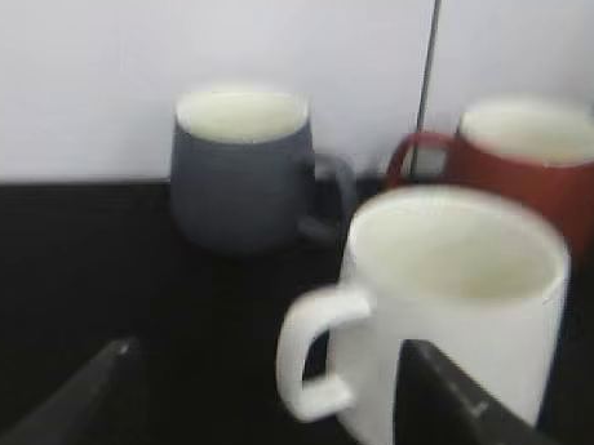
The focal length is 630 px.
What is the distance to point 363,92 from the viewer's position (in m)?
0.433

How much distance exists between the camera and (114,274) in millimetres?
351

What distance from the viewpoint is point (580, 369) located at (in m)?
0.305

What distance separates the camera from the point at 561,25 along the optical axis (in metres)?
0.421

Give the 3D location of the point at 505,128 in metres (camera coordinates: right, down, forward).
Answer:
(0.122, -0.055, 0.384)

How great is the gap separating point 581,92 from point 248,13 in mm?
231

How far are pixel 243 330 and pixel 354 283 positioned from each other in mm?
95

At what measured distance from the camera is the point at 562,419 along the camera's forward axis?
278mm

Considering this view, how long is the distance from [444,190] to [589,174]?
0.234ft

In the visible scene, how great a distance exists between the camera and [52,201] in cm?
41.4

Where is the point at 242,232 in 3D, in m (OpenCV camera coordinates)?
(-0.031, 0.006, 0.356)

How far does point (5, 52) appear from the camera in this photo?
0.398m

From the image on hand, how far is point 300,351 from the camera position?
0.772ft

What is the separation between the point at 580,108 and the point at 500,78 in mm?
63

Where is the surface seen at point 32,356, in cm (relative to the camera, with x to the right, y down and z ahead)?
(-12.5, 6.3, 29.4)

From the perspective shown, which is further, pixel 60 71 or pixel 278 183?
pixel 60 71

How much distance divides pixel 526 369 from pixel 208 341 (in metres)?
0.142

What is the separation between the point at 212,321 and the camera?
32.0cm

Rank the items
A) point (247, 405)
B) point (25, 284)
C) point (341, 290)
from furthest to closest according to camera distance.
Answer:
1. point (25, 284)
2. point (247, 405)
3. point (341, 290)

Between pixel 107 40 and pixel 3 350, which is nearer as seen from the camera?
pixel 3 350

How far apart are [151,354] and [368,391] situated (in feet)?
0.356

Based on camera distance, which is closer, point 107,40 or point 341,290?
point 341,290

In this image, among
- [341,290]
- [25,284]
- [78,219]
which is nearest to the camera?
[341,290]
